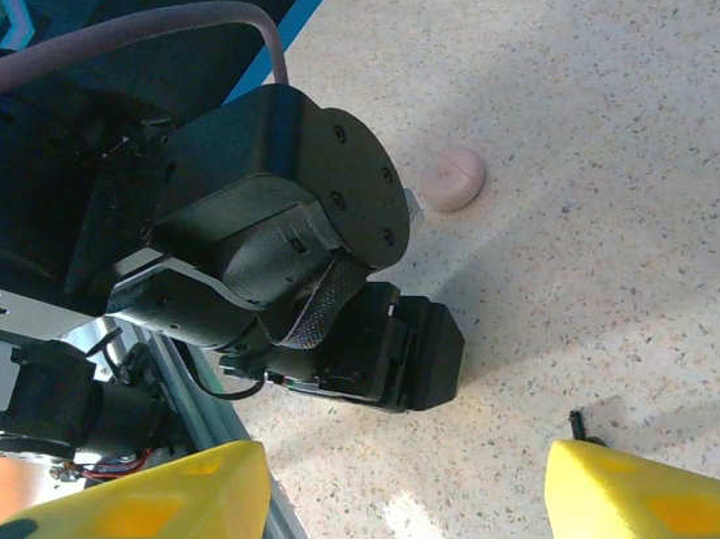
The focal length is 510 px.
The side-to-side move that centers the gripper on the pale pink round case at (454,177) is 37 mm right.
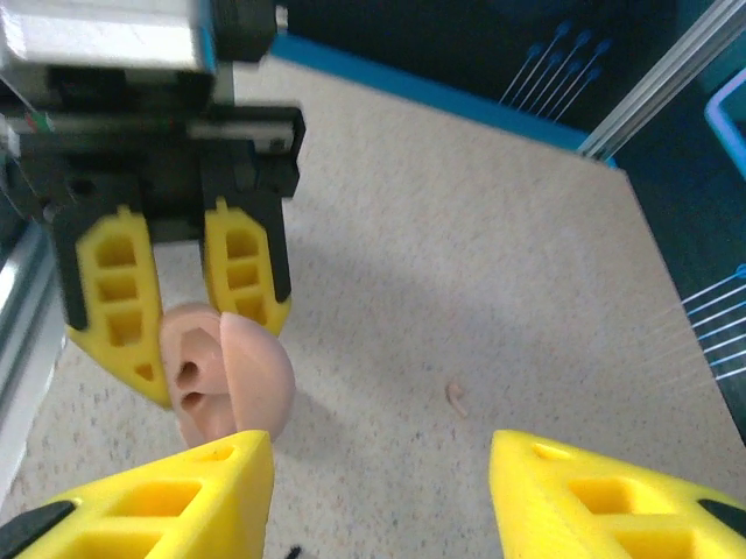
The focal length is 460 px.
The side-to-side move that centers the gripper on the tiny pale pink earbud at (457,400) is 73 mm right.
